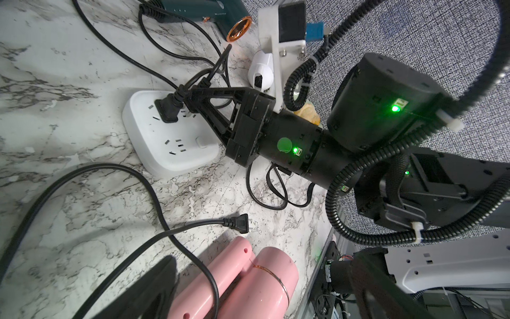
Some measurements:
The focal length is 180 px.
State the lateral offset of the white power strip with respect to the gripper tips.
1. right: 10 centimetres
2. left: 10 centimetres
2
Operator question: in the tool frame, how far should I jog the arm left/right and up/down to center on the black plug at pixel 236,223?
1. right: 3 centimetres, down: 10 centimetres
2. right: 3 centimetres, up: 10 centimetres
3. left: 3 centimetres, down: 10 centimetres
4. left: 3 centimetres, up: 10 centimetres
3
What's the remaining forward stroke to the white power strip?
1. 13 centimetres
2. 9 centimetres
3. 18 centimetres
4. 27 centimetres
1
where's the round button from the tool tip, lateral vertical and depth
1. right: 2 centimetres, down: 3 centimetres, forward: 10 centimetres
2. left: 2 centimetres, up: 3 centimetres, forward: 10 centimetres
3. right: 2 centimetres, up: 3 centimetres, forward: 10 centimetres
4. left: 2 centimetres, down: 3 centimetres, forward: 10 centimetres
3
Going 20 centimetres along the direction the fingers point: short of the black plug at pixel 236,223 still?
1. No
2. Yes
1
